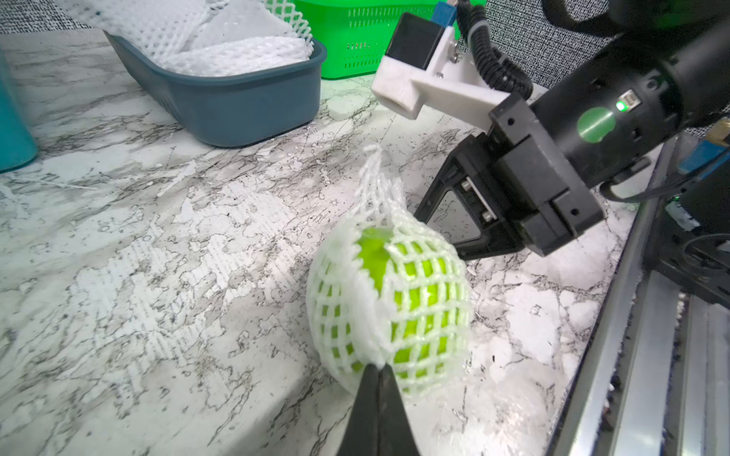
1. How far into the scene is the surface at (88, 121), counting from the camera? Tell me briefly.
In this image, the depth of the surface at (88, 121) is roughly 0.242 meters.
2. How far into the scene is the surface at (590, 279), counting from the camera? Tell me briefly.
In this image, the depth of the surface at (590, 279) is roughly 0.210 meters.
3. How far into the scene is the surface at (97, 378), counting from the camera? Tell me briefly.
In this image, the depth of the surface at (97, 378) is roughly 0.125 meters.
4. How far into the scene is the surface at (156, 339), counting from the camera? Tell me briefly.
In this image, the depth of the surface at (156, 339) is roughly 0.139 meters.
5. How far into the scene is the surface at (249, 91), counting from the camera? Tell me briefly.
In this image, the depth of the surface at (249, 91) is roughly 0.215 meters.
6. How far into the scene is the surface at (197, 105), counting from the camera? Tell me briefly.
In this image, the depth of the surface at (197, 105) is roughly 0.207 meters.
